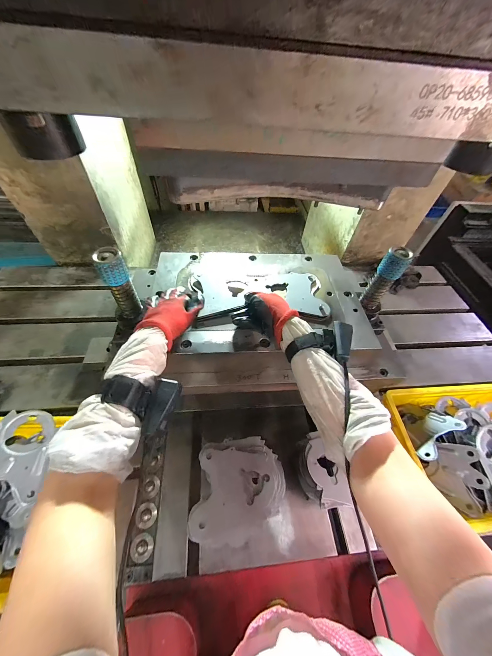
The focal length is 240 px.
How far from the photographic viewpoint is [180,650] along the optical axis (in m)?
0.360

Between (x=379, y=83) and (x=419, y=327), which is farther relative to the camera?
(x=419, y=327)

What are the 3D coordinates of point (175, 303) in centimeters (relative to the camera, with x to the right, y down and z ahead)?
(-12.3, -4.2, 41.1)

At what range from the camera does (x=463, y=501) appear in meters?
0.467

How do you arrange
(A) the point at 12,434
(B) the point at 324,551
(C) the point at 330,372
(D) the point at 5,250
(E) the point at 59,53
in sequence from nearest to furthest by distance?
(E) the point at 59,53, (C) the point at 330,372, (A) the point at 12,434, (B) the point at 324,551, (D) the point at 5,250

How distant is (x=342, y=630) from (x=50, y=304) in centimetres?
104.7

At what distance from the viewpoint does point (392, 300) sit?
3.251 ft

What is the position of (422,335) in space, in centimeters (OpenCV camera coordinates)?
(64.4, 2.8, 85.9)

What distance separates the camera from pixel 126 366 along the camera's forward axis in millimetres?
314

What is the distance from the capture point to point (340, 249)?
106.4cm

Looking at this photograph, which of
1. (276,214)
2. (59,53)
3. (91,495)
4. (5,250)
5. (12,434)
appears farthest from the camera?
(276,214)

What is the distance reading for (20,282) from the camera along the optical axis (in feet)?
2.916

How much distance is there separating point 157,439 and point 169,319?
0.364 metres

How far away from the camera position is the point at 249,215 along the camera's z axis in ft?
6.212

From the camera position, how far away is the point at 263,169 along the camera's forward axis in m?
0.275

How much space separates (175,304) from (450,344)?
2.921 ft

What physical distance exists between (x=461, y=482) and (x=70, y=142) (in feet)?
2.786

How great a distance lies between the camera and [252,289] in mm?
532

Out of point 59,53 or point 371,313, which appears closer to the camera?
point 59,53

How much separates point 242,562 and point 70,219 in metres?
1.075

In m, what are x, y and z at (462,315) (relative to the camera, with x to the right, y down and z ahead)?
(0.843, -0.050, 0.919)

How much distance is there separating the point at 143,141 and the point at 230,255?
0.400m

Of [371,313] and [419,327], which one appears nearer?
[371,313]
